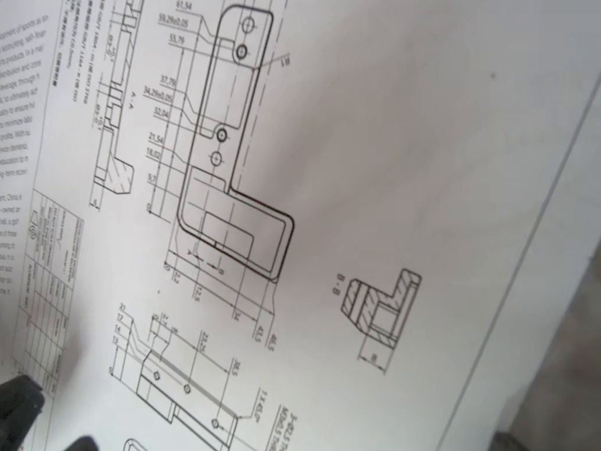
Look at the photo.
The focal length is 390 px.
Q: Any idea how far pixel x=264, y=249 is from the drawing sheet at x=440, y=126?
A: 6.1 cm
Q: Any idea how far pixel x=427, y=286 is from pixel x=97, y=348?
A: 14.1 cm
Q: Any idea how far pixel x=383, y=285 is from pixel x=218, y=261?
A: 5.7 cm
